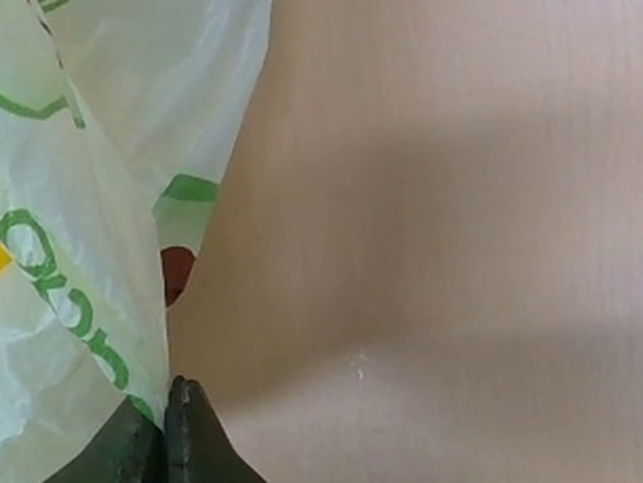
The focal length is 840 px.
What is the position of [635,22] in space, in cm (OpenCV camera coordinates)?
(5.6, -3.9, 16.2)

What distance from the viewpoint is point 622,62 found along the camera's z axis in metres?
0.164

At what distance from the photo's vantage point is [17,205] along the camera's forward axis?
116 millimetres

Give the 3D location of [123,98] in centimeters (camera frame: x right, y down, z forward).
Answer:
(-4.2, -3.0, 17.5)

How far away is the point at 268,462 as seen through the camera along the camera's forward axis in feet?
0.652

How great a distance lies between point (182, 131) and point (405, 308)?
6.1 centimetres

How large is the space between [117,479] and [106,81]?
0.105 meters

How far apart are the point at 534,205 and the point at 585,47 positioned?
0.100 ft

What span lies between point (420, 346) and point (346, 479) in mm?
37

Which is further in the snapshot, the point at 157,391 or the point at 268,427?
the point at 268,427

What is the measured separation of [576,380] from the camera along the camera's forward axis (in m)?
0.175

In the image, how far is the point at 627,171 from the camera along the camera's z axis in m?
0.167

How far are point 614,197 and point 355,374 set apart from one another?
64mm

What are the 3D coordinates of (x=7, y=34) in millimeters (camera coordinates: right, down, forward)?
(-47, -31, 121)

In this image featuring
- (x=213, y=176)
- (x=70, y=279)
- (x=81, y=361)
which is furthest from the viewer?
(x=213, y=176)

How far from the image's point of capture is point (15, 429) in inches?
5.48

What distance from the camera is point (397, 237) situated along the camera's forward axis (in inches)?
7.11

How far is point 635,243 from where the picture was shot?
0.168m

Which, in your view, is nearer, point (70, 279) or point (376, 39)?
point (70, 279)

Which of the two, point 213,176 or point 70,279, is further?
point 213,176

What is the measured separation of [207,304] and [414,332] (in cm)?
4.8

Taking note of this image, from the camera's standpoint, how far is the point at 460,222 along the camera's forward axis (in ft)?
0.579

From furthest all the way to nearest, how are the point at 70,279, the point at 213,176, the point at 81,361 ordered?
the point at 213,176
the point at 81,361
the point at 70,279
